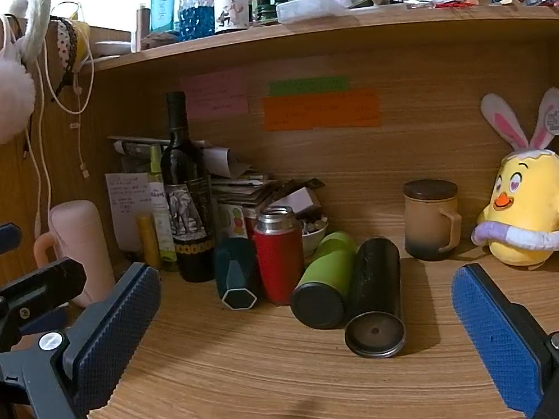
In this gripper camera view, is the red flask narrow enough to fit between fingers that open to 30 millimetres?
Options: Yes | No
No
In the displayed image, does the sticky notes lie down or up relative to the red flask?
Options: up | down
up
